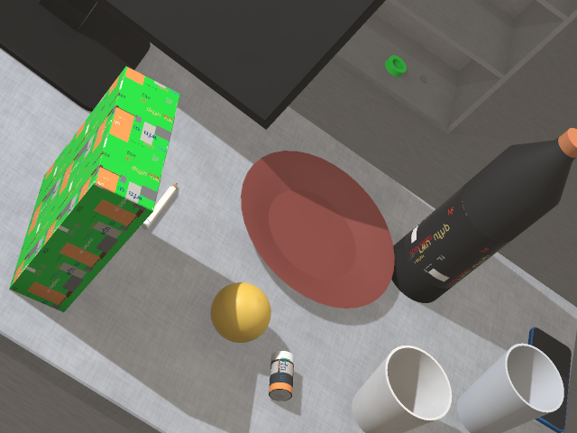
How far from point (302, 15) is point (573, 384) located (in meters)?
1.861

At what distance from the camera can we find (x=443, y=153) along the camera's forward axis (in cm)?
326.7

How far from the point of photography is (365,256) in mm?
1638

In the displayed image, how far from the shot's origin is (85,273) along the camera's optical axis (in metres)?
1.301

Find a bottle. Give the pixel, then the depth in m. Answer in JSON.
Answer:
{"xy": [482, 216], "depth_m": 1.535}

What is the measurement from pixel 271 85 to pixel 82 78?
22.3 centimetres

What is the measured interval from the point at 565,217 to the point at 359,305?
194.7cm

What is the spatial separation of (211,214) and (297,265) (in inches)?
4.82

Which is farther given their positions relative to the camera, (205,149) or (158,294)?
(205,149)

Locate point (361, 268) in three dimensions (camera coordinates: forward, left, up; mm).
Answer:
(1623, -90, -64)

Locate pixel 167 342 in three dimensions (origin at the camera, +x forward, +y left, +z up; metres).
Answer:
(1.409, 0.130, -0.135)

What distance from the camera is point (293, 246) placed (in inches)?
62.37

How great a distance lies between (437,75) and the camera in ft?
11.186

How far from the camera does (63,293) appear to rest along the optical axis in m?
1.330

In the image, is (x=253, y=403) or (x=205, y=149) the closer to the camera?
(x=253, y=403)

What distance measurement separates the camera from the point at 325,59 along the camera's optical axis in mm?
1467

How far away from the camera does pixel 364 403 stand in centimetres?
147.6

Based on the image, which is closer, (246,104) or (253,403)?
(253,403)

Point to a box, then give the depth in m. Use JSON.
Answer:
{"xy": [96, 190], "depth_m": 1.205}
